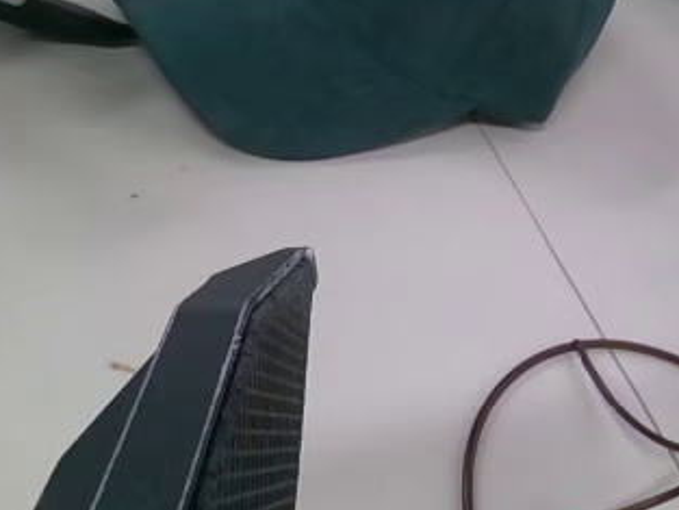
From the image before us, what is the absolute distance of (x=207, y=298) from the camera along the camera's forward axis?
81mm

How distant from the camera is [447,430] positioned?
0.310m

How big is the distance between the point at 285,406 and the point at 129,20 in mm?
336

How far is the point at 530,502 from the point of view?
29.7 cm

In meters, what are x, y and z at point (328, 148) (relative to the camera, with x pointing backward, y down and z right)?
(-0.384, -0.048, -0.004)

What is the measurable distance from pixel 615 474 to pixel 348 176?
16.9cm

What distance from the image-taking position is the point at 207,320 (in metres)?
0.078

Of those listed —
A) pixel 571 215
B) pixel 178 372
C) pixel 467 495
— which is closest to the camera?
pixel 178 372

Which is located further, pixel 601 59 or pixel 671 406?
pixel 601 59

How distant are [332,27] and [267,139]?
2.29 inches

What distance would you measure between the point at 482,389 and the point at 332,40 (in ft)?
0.543

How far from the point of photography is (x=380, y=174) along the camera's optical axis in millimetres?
391

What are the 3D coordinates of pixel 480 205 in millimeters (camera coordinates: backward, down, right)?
(-393, -23, 65)

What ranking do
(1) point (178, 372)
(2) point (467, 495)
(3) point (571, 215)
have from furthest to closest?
1. (3) point (571, 215)
2. (2) point (467, 495)
3. (1) point (178, 372)

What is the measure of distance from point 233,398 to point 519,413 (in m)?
0.266

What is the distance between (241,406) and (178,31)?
12.96 inches

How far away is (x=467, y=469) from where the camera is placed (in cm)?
29.6

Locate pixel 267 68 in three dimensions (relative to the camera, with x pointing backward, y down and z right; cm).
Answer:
(-37.4, -8.1, -3.1)

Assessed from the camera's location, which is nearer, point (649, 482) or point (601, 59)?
point (649, 482)

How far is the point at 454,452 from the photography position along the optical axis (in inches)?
12.00

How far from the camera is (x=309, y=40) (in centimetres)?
37.6

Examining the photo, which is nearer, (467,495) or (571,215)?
(467,495)

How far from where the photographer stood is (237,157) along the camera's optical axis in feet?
1.241
